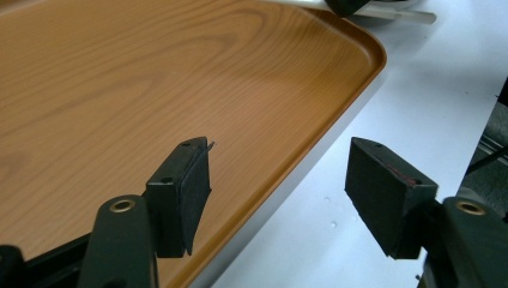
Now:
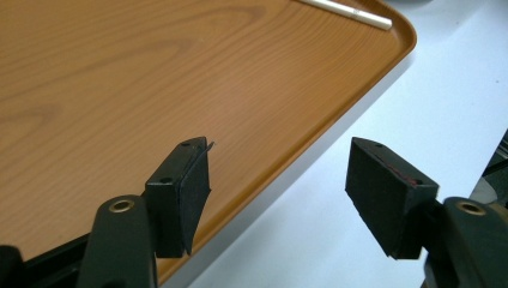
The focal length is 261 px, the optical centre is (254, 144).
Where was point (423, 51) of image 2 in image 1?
[392, 69]
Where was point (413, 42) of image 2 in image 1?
[384, 59]
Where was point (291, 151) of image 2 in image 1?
[270, 181]
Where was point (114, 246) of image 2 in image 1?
on the gripper
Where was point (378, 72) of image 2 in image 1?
[351, 92]
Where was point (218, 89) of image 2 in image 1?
[193, 122]
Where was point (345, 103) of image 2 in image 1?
[321, 127]
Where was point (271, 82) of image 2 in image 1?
[246, 110]
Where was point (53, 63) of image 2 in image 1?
[20, 107]
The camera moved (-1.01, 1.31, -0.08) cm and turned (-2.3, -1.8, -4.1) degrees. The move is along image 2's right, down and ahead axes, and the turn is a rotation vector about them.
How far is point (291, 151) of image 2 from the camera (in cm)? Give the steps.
Same point in image 1: (270, 181)
Lens distortion: small
With the camera's turn undone = (270, 181) rotated by (2.3, 1.8, 4.1) degrees = (276, 172)
Shift in y = 172 - 151 = 21 px
Pixels from centre = 172 - 144 = 28 px
Depth = (focal length * move down - pixels from centre * move ahead) / shift = (261 * 1.31 - 28 * (-0.08)) / 21 = (341.91 - (-2.24)) / 21 = 344.15 / 21 = 16.4 cm
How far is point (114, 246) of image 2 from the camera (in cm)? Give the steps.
Same point in image 1: it moves with the camera, so can't triangulate
Depth by eye: about 5.6 cm
